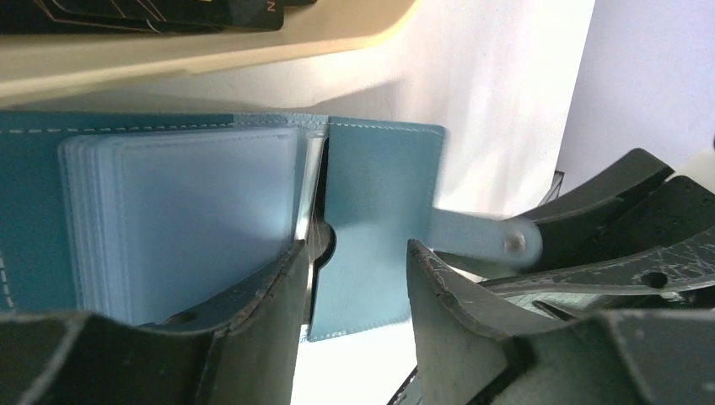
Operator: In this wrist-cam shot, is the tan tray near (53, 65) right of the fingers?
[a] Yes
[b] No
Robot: b
